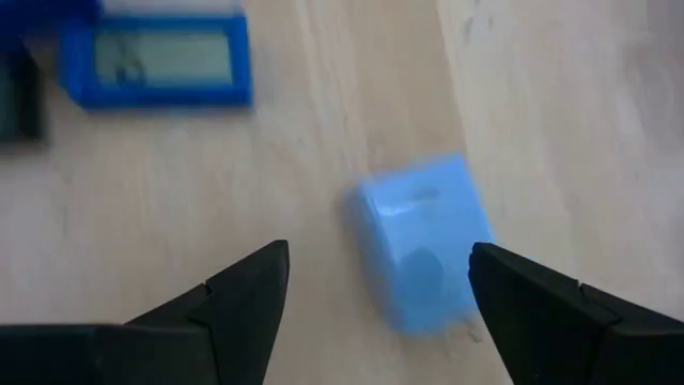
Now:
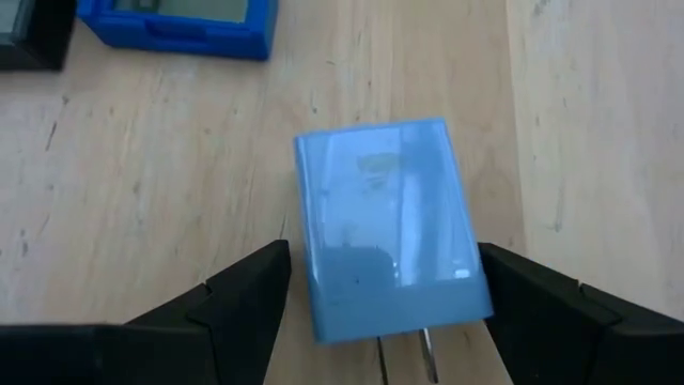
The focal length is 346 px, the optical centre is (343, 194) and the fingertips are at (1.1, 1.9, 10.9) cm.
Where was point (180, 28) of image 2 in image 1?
[170, 95]
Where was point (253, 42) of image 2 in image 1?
[239, 97]
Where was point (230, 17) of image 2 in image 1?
[217, 81]
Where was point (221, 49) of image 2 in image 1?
[208, 106]
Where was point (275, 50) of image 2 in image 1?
[257, 100]
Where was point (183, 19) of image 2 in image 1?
[173, 89]
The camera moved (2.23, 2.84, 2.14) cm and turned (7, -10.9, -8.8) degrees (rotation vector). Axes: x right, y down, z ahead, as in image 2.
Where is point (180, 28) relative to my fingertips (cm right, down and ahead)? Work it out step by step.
Match in image 1: (170, 95)
Lens distortion: small
Without the rotation = (170, 95) rotated by (-7, 10.9, 8.8) degrees = (262, 126)
Parallax in y = 126 - 28 = 98 px
Pixels from centre = 126 - 194 = -68 px
Depth = (focal length * move down - pixels from centre * move ahead) / parallax = (346 * 2.84 - (-68) * 2.14) / 98 = (982.64 - (-145.52)) / 98 = 1128.16 / 98 = 11.5 cm
Right of the camera = (x - centre x) * depth / focal length = (180 - 343) * 11.5 / 346 = -5.4 cm
Down from the camera = (y - centre y) * depth / focal length = (28 - 194) * 11.5 / 346 = -5.5 cm
Offset = (right, down, depth) - fingertips = (-5.4, -5.5, 11.5) - (1.1, 1.9, 10.9) = (-6.5, -7.4, 0.6) cm
Would the fingertips close on that exact spot? no
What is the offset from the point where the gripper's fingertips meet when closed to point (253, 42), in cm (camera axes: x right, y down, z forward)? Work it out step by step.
Match in image 1: (239, 97)
Lens distortion: small
Without the rotation = (239, 97) rotated by (-7, 10.9, 8.8) degrees = (321, 135)
Parallax in y = 135 - 42 = 93 px
Pixels from centre = 135 - 194 = -59 px
Depth = (focal length * move down - pixels from centre * move ahead) / parallax = (346 * 2.84 - (-59) * 2.14) / 93 = (982.64 - (-126.26)) / 93 = 1108.9 / 93 = 11.9 cm
Right of the camera = (x - centre x) * depth / focal length = (253 - 343) * 11.9 / 346 = -3.1 cm
Down from the camera = (y - centre y) * depth / focal length = (42 - 194) * 11.9 / 346 = -5.2 cm
Offset = (right, down, depth) - fingertips = (-3.1, -5.2, 11.9) - (1.1, 1.9, 10.9) = (-4.2, -7.1, 1.0) cm
Would the fingertips close on that exact spot? no
